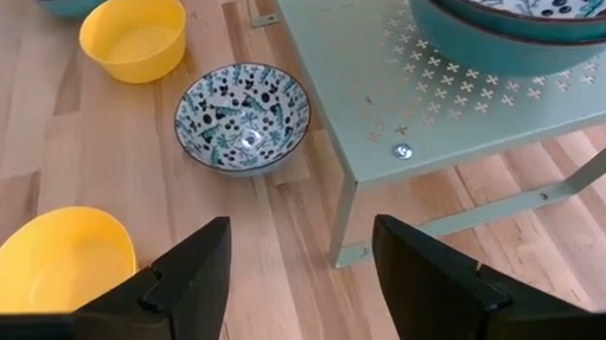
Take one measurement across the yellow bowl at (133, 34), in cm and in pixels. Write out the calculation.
True size ≈ 12.0 cm
Opposite edges: (80, 36), (185, 36)
Size in the image = 185 − 80 = 105 px
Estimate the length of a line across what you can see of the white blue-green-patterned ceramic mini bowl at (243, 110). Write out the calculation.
True size ≈ 11.0 cm
Opposite edges: (218, 169), (266, 65)
Size in the image = √((266 − 218)² + (169 − 65)²) = 115 px
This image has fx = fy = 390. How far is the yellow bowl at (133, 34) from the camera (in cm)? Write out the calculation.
Depth = focal length × true size / size in the image = 390 × 12.0 / 105 = 44.6 cm
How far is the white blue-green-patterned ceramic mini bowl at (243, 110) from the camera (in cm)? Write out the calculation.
Depth = focal length × true size / size in the image = 390 × 11.0 / 115 = 37.3 cm
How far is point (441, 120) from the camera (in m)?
0.209
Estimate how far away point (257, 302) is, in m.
0.312
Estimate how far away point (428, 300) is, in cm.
7.5
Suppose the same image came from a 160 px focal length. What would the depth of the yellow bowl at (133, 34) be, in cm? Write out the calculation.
Depth = focal length × true size / size in the image = 160 × 12.0 / 105 = 18.3 cm
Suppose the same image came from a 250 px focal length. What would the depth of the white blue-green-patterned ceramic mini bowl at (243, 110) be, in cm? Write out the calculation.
Depth = focal length × true size / size in the image = 250 × 11.0 / 115 = 23.9 cm
